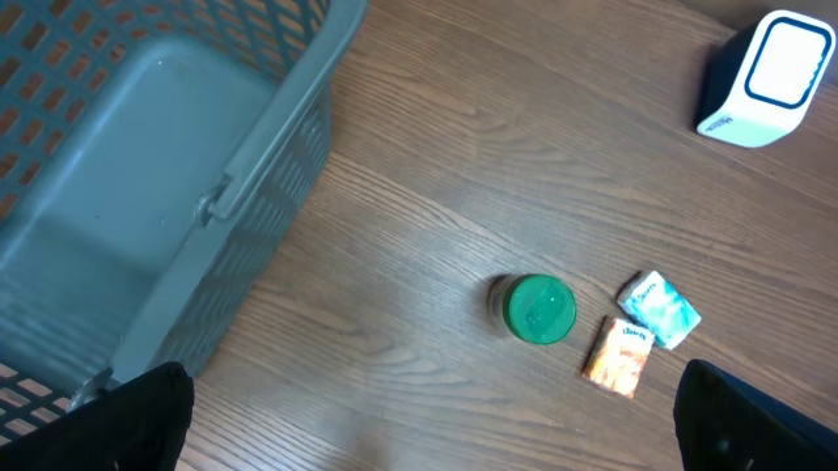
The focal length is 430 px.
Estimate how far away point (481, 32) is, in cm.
51.0
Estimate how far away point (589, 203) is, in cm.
49.8
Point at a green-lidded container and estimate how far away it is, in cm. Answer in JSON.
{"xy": [530, 298], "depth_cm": 39.5}
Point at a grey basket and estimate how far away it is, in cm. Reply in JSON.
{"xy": [166, 110], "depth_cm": 46.8}
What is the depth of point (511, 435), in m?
0.464
